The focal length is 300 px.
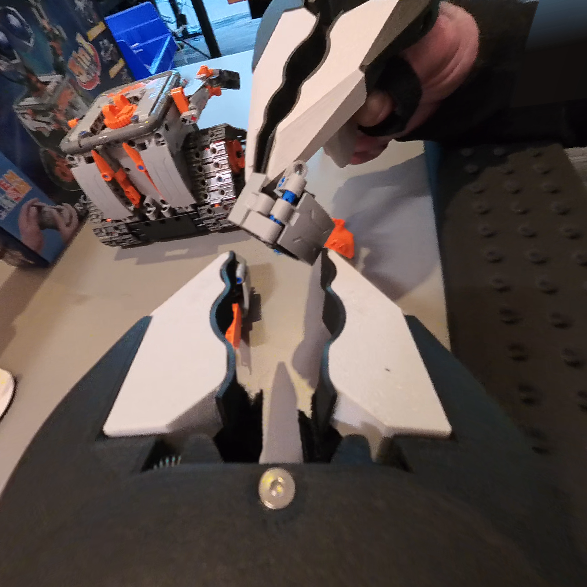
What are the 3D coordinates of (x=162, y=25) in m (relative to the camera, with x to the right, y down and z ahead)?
(-0.254, -0.519, 0.541)

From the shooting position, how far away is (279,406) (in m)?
0.20

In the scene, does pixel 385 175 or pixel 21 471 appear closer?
pixel 21 471

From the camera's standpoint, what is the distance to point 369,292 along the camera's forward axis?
0.10m

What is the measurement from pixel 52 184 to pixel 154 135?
200 mm

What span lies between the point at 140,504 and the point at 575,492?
175 mm

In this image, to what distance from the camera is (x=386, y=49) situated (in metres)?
0.12

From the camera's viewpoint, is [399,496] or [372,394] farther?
[372,394]

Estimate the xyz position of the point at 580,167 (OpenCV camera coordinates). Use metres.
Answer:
(1.132, -0.503, 1.208)

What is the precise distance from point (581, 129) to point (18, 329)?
53.1 centimetres

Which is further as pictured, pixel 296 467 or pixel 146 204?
pixel 146 204

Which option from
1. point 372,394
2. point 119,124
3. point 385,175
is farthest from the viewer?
point 385,175

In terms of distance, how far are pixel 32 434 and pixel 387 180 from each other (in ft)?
1.21

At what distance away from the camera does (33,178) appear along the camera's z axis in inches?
11.69

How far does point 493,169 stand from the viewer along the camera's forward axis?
239mm

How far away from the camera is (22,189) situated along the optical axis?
28.9 cm

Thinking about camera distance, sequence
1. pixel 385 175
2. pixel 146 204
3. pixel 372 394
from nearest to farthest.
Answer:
pixel 372 394 < pixel 146 204 < pixel 385 175

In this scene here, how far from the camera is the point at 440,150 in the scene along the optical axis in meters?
0.27

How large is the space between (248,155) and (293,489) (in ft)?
0.44

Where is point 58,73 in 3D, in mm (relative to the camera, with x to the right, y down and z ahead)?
(-268, -251, 314)

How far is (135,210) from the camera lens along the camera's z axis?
0.880 ft

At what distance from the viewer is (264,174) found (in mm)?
122

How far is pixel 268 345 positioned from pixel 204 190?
0.493 ft
